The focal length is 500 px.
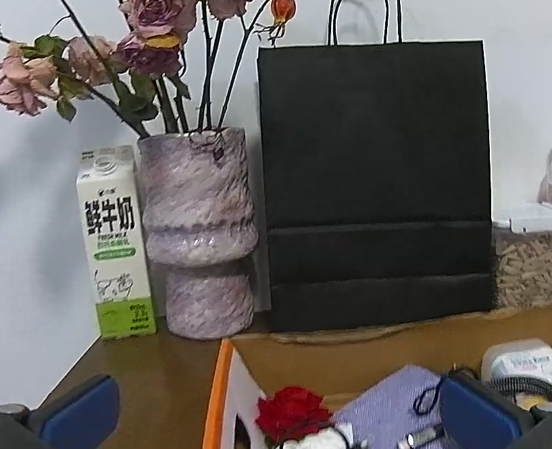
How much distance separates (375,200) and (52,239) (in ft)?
1.522

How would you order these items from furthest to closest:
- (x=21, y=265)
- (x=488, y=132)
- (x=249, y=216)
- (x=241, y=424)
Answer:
(x=21, y=265), (x=249, y=216), (x=488, y=132), (x=241, y=424)

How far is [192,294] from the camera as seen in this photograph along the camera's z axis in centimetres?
57.4

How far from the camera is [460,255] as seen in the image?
0.541 m

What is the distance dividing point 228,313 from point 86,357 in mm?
178

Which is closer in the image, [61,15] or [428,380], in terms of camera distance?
[428,380]

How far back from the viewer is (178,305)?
1.924 ft

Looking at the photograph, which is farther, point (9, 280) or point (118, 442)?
point (9, 280)

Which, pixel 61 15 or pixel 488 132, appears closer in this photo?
pixel 488 132

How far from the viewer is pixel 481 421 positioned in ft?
0.354

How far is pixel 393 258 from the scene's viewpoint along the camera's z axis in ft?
1.801

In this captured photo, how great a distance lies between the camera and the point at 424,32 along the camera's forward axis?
603 millimetres

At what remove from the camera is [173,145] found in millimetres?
527

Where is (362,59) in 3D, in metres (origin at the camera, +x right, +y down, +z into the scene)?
(0.093, -0.179, 0.521)

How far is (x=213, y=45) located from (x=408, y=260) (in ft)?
1.024

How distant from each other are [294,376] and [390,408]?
91mm

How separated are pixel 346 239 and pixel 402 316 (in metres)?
0.110

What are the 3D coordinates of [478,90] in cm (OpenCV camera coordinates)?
(21.7, -14.6, 49.9)

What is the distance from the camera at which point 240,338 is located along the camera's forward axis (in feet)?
1.327

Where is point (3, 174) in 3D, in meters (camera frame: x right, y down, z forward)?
(-0.409, -0.080, 0.679)

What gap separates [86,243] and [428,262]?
0.399m

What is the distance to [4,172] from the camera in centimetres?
67.9

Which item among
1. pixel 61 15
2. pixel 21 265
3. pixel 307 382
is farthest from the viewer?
pixel 21 265
